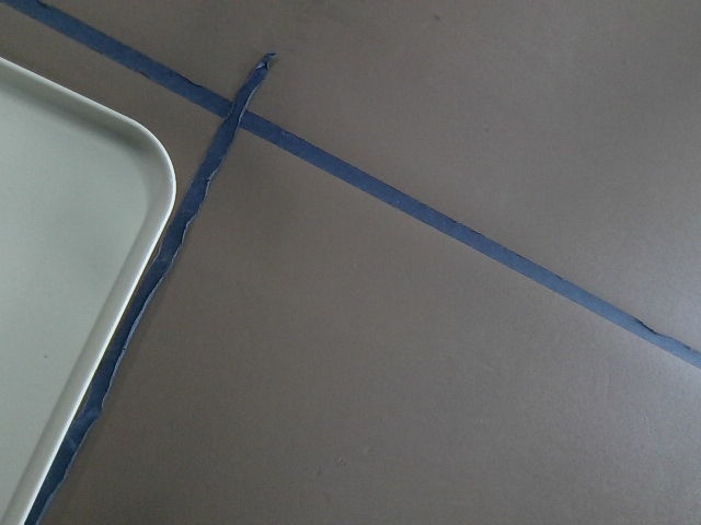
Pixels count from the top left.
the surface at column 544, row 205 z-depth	32.1 cm
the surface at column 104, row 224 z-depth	24.5 cm
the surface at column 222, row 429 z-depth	26.2 cm
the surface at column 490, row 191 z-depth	31.0 cm
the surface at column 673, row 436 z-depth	34.8 cm
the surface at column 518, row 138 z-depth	31.7 cm
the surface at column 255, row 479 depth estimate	26.7 cm
